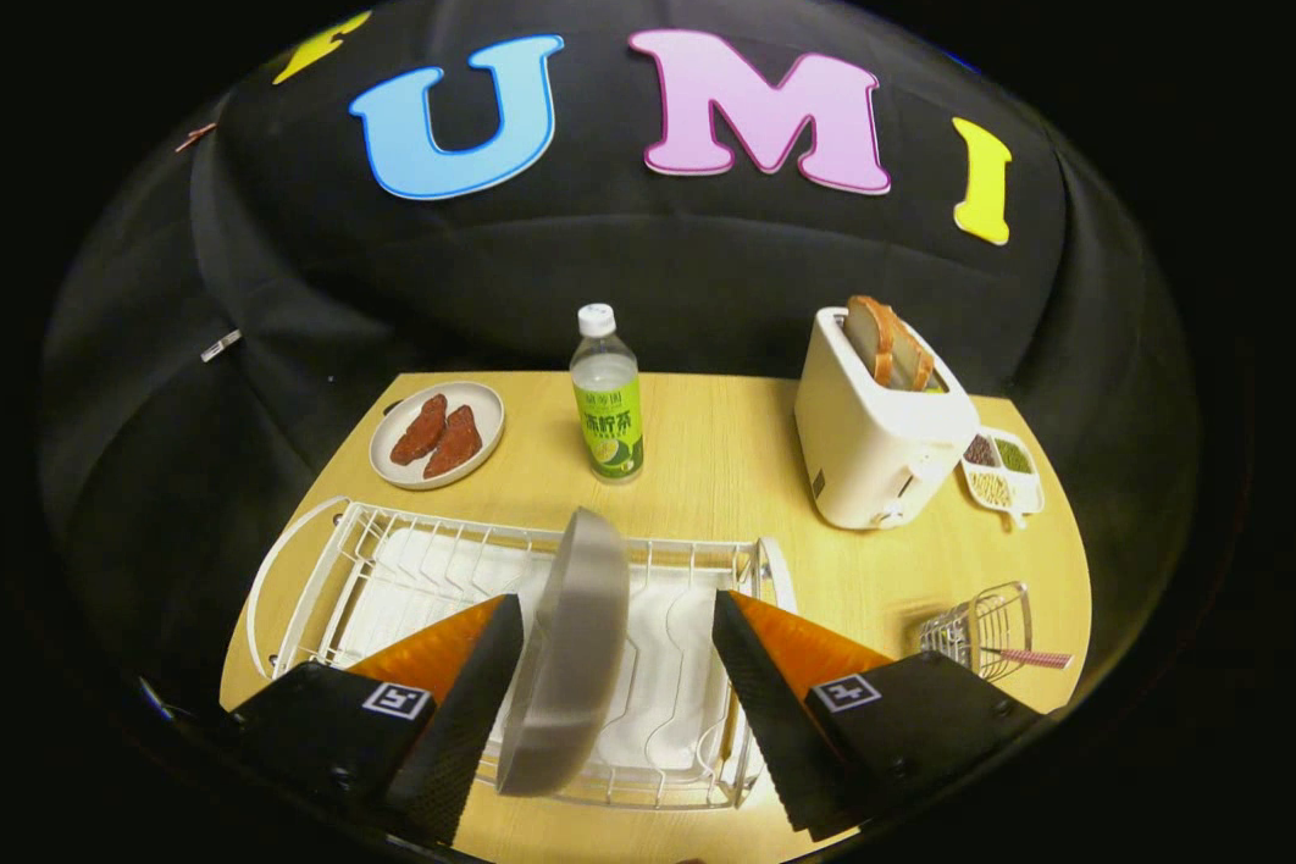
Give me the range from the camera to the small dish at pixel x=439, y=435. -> 48.3cm
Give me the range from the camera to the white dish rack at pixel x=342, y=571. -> 35.0cm
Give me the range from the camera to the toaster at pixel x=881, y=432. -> 25.7cm
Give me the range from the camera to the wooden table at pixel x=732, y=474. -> 42.8cm
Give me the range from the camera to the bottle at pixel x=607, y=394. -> 33.1cm
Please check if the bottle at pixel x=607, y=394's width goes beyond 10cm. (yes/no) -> no
